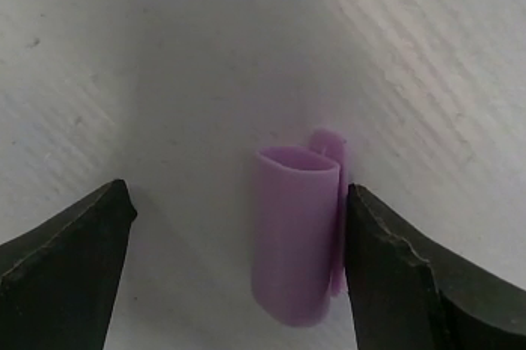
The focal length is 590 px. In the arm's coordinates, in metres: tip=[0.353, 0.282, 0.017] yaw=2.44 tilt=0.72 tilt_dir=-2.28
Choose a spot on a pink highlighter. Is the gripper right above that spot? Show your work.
Pink highlighter: at (303, 181)
Spot straight below the gripper: (233, 195)
Error right in the image ≈ 0.017 m
Error up in the image ≈ 0.006 m
Image right, in the arm's axes = (cos(yaw), sin(yaw)) = (cos(2.44), sin(2.44)) = (-0.764, 0.645)
Image up, in the arm's axes = (-sin(yaw), cos(yaw)) = (-0.645, -0.764)
Move = error right · image right + error up · image up = 0.017 · (-0.764, 0.645) + 0.006 · (-0.645, -0.764) = (-0.017, 0.006) m
Goal = tip + move = (0.353, 0.282) + (-0.017, 0.006) = (0.336, 0.288) m
Length of the move = √((-0.017)² + 0.006²) = 0.018 m
Lined up (within 0.02 m)? 0.018 < 0.02, so yes
